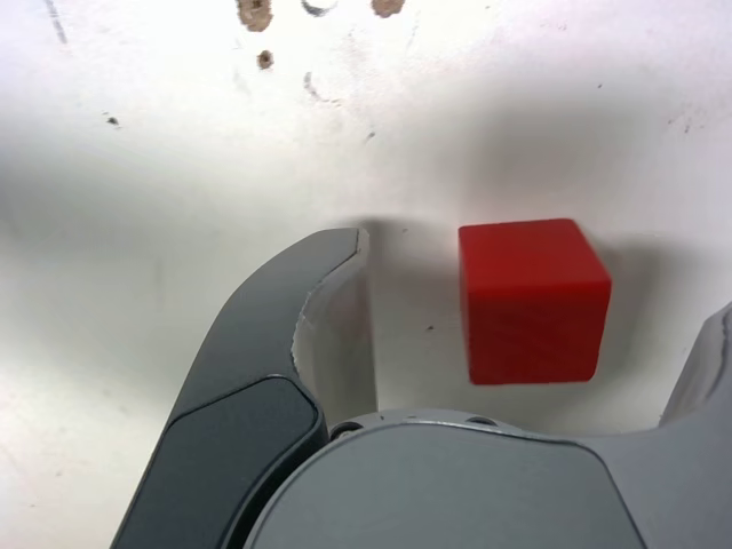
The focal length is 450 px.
Give the 3D distance separating the red cube seen at (532,300) and the spot at (58,278). 0.194 metres
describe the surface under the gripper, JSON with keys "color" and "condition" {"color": "white", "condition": "scuffed, with marks and brown spots"}
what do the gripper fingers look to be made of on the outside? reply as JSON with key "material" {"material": "grey plastic or metal"}
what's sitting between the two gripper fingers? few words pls a red cube
